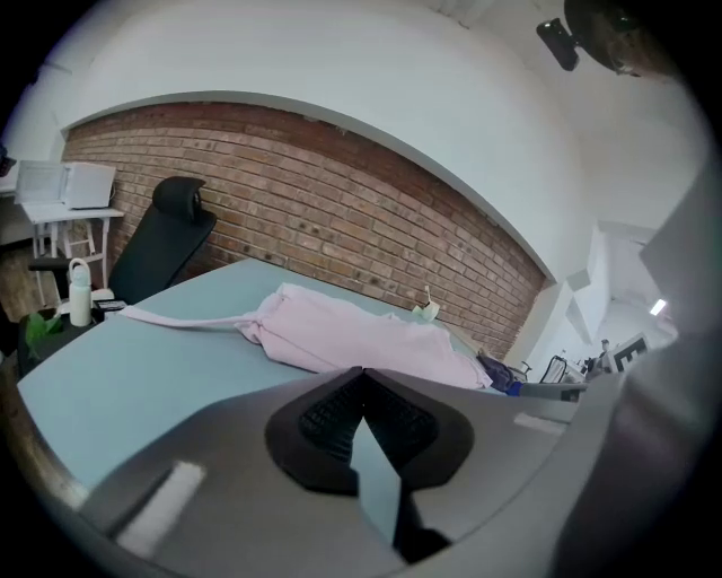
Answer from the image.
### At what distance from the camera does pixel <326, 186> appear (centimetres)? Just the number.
66.7

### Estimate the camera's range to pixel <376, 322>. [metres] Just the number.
0.510

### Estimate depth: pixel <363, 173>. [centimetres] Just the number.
67.3

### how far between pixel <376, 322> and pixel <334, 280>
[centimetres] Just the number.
35.3

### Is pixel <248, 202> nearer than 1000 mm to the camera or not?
yes

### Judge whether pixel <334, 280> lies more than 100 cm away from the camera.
no

